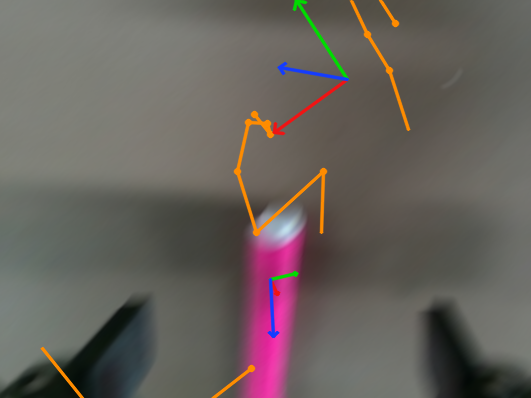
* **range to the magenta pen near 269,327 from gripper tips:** 0.02 m
